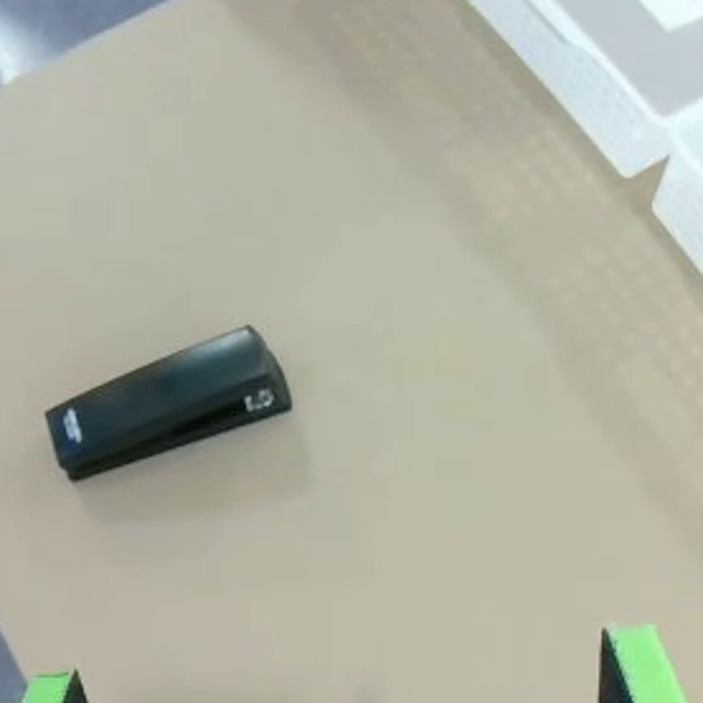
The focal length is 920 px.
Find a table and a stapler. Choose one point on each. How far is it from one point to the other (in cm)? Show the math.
Table: at (475, 526), depth ≈ 45.0 cm
Stapler: at (168, 404), depth ≈ 43.1 cm
Offset in the image plane ≈ 16.2 cm
Depth offset = 45.0 − 43.1 = 1.9 cm
Total distance = √(offset in the image plane² + depth offset²) = √(16.2² + 1.9²) = 16.3 cm
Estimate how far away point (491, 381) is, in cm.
47.2
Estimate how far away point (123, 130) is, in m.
0.53
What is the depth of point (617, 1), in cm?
54.5
